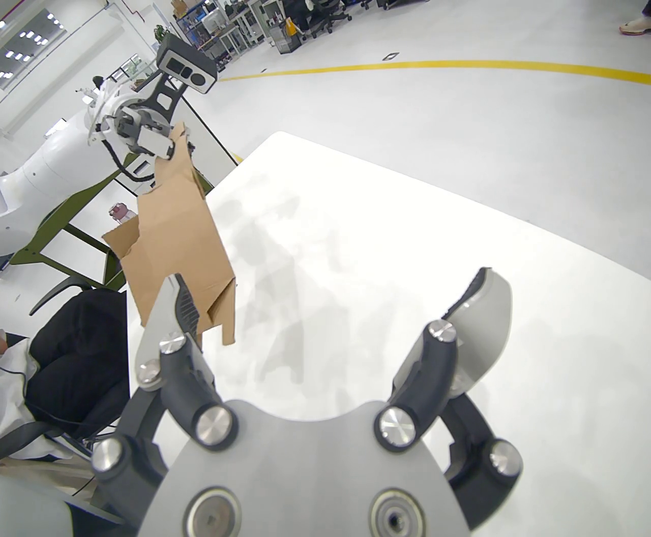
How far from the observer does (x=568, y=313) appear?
0.206m

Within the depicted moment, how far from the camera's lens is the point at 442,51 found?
1.771 m

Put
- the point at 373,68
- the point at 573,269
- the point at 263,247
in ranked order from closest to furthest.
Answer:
the point at 573,269, the point at 263,247, the point at 373,68

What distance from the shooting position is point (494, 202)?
3.198ft

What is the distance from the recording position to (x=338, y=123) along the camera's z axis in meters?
1.810

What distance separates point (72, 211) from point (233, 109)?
281.0 centimetres

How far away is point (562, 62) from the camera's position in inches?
48.08

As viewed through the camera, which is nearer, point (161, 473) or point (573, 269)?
point (161, 473)

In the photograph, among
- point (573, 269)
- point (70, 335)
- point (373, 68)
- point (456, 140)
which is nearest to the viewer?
point (573, 269)

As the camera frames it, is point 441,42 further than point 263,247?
Yes

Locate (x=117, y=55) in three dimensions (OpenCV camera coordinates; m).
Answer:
(-3.618, -3.438, 3.849)

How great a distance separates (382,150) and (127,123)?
1.384 metres

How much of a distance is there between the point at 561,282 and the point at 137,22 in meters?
6.457

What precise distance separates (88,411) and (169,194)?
71.7 centimetres

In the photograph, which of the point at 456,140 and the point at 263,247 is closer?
the point at 263,247

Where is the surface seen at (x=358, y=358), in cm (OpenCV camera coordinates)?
(4.0, 12.1, 27.2)

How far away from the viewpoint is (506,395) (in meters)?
0.197

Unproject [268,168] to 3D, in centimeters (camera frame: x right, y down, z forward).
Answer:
(-13.4, -20.5, 59.1)

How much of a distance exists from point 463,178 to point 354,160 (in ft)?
2.879

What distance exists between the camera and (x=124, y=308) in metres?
0.585

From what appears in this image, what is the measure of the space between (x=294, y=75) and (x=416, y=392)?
354.6cm

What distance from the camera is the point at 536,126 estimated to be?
1.082m

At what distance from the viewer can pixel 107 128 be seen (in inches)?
11.24
